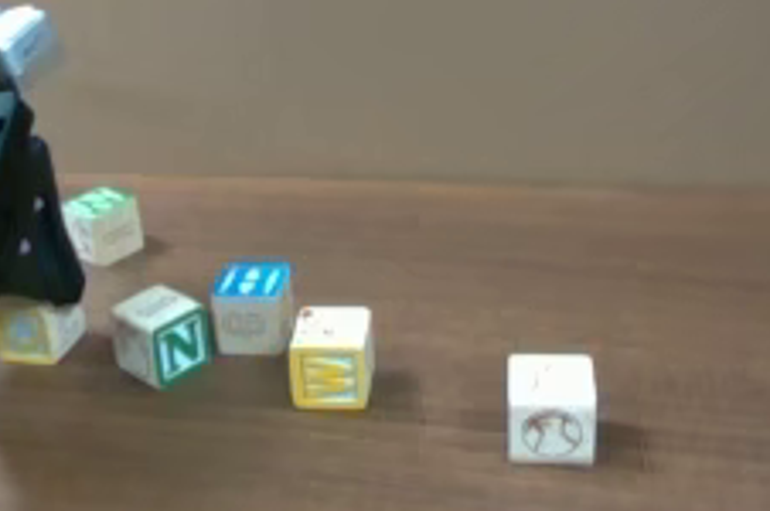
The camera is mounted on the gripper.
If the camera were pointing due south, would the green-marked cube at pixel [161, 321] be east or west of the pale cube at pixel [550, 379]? East
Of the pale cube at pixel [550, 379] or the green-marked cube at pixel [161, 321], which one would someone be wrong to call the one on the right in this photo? The green-marked cube
